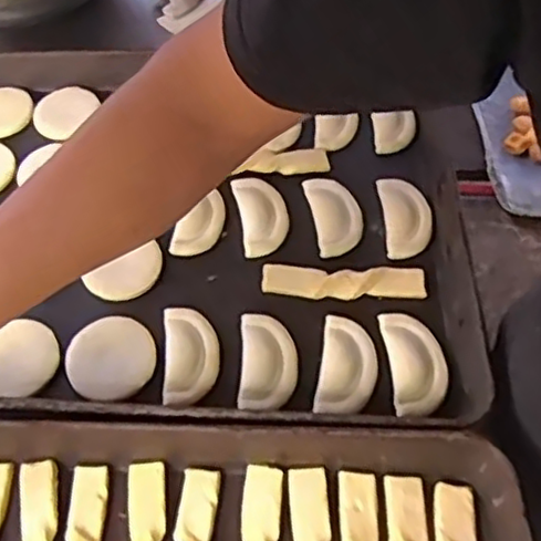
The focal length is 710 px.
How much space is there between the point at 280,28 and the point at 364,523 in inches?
13.87

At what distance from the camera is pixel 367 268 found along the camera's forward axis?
25.02 inches

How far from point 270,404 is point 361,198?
8.86 inches

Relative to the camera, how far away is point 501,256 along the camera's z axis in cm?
152.8

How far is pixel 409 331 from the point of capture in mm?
602

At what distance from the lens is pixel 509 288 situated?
1.485 metres

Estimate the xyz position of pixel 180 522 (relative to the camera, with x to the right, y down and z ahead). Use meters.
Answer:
(-0.064, 0.171, 0.523)

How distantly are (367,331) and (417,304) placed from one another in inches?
2.07

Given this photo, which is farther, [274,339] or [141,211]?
[274,339]

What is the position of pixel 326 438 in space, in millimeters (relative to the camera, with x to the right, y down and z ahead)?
(37, 112, 521)

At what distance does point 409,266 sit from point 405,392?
0.117 meters

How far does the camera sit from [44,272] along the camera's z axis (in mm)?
410

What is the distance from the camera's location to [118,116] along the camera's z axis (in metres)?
0.392

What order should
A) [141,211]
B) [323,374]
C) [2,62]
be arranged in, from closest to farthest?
[141,211] < [323,374] < [2,62]

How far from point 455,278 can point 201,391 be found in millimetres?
226

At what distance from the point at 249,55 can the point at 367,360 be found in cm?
31.5

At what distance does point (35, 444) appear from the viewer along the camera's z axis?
1.758ft

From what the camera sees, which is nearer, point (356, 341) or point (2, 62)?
point (356, 341)

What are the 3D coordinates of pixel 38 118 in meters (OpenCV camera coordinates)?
(-0.248, -0.160, 0.722)

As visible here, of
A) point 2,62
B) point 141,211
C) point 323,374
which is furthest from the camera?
point 2,62

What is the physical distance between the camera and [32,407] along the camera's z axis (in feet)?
1.723

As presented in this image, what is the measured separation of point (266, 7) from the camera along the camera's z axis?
32.0 centimetres

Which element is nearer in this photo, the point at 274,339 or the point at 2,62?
the point at 274,339
